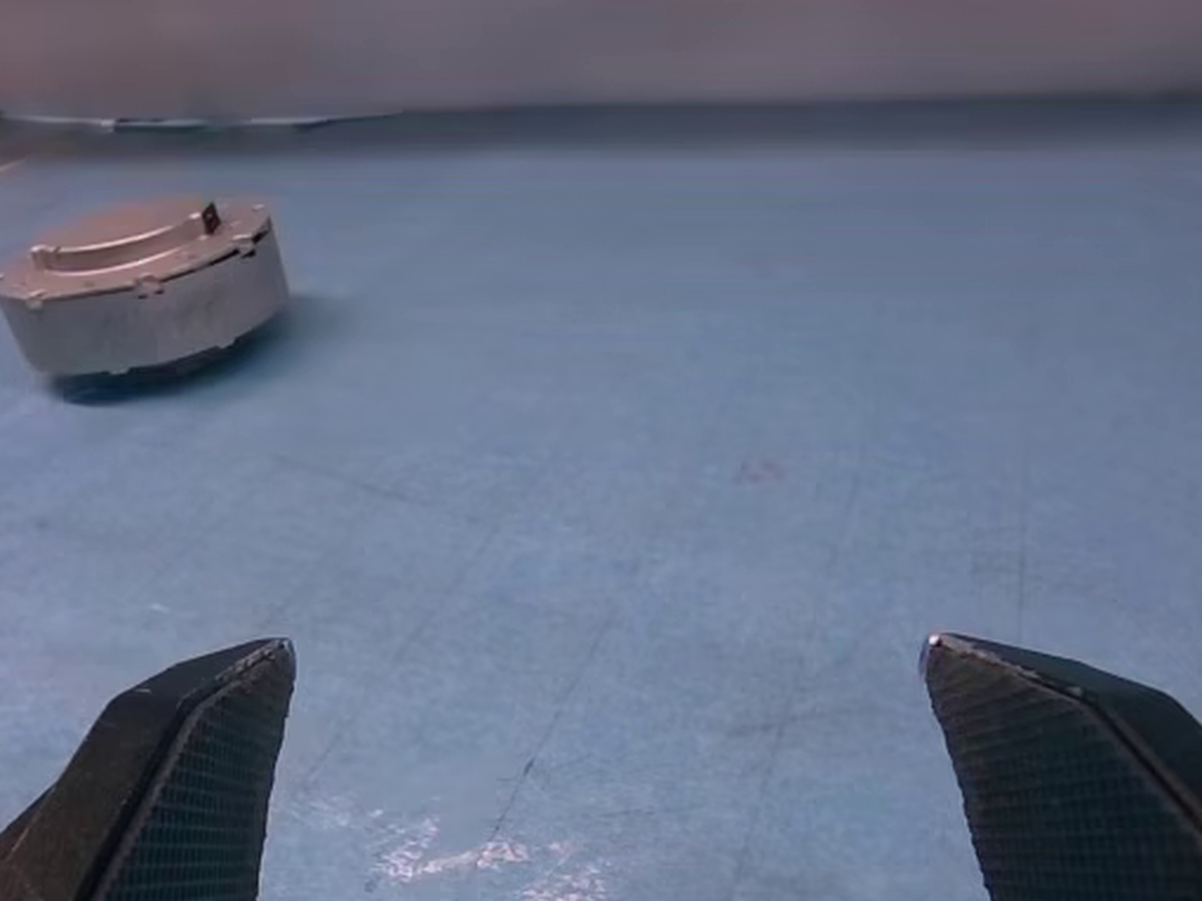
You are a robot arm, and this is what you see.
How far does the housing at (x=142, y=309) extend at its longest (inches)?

3.8 inches

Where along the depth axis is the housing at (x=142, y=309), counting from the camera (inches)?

12.2 inches

